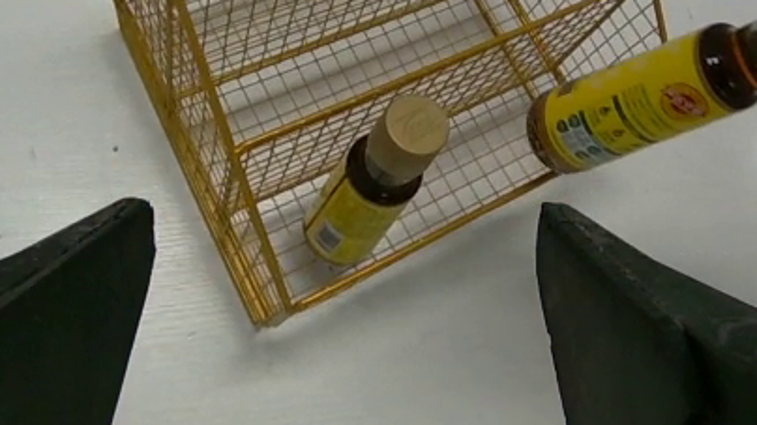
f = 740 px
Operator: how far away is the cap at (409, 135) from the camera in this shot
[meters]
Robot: 0.297 meters from the camera.
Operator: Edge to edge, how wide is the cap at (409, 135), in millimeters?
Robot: Maybe 35 millimeters.
